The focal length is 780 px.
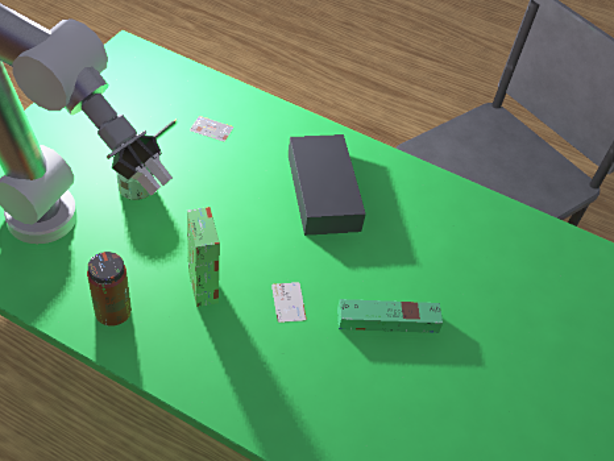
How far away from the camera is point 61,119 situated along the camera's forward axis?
1706 millimetres

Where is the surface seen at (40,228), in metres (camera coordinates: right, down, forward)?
(-0.508, -0.004, 1.463)

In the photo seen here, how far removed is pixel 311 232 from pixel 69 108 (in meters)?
0.551

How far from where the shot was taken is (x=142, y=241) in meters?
1.513

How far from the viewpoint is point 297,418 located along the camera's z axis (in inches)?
51.54

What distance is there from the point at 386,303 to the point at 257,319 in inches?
9.43

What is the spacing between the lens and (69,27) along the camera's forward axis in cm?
122.0

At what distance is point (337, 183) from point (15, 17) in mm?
691

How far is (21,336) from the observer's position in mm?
2205

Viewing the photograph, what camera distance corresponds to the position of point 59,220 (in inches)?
58.29

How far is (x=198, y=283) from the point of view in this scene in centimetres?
137.4

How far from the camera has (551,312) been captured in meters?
1.506

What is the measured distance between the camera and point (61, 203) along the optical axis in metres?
1.508

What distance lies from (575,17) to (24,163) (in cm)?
140.6

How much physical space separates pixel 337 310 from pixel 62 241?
0.548 m

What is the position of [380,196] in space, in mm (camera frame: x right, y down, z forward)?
(155, -71, 1654)

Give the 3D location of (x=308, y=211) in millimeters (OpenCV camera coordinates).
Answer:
(4, -38, 1532)
